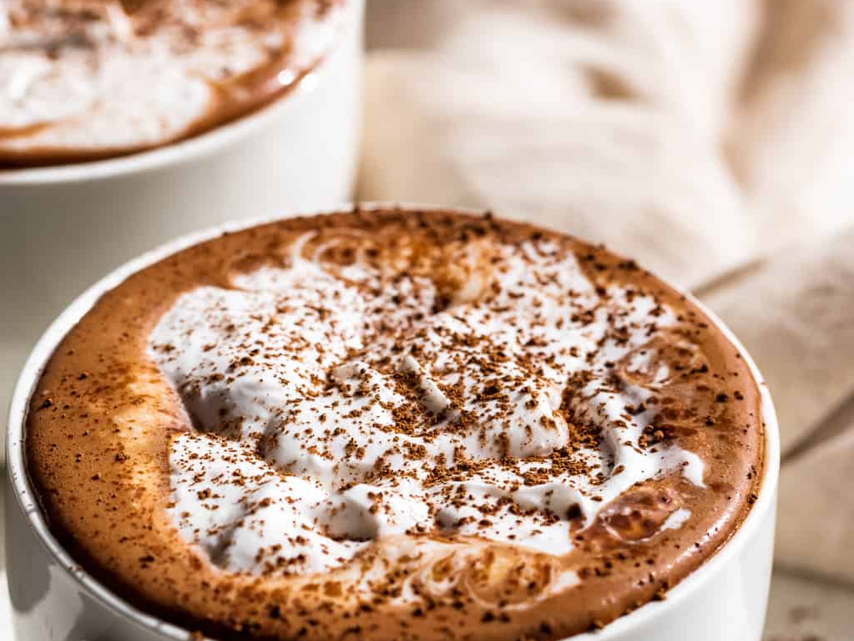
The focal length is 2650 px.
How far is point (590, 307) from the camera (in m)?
0.388
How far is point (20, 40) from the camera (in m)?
0.462
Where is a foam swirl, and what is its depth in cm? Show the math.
Location: (406, 408)
Opposite edges: (190, 421), (645, 389)
Apparent size = √((645 − 190)² + (421 − 389)²) = 456 px
Physical size ≈ 6.4 cm
Distance = focal length × physical size ÷ apparent size = 2650 × 6.4 ÷ 456 = 37.2 cm
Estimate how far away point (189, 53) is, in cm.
46.1
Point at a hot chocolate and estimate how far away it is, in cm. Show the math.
Location: (393, 438)
Opposite edges: (27, 444), (760, 438)
Apparent size = √((760 − 27)² + (444 − 438)²) = 733 px
Physical size ≈ 10.1 cm
Distance = focal length × physical size ÷ apparent size = 2650 × 10.1 ÷ 733 = 36.5 cm
